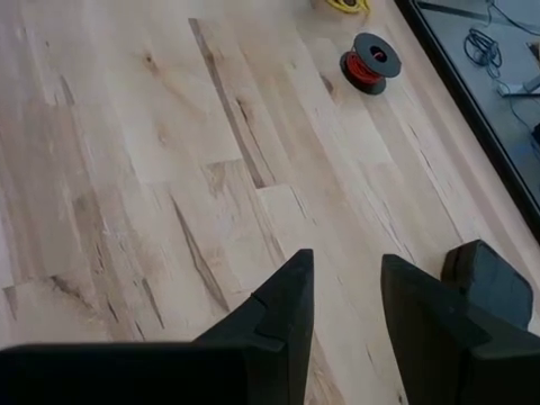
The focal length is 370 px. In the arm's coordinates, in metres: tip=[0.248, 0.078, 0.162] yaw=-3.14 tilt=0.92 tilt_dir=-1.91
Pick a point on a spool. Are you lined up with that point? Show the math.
Spool: at (370, 62)
Where the gripper would land if lowered vertically: (227, 341)
Offset right in the image ≈ 0.123 m
Offset up in the image ≈ 0.308 m
Image right, in the arm's axes = (cos(yaw), sin(yaw)) = (cos(-3.14), sin(-3.14)) = (-1.000, -0.002)
Image up, in the arm's axes = (-sin(yaw), cos(yaw)) = (0.002, -1.000)
Move = offset right × image right + offset up × image up = 0.123 × (-1.000, -0.002) + 0.308 × (0.002, -1.000) = (-0.122, -0.308) m
New position = tip + move = (0.248, 0.078) + (-0.122, -0.308) = (0.126, -0.230) m
Distance to move = √((-0.122)² + (-0.308)²) = 0.331 m
Lined up (within 0.02 m)? 0.331 ≥ 0.02, so no
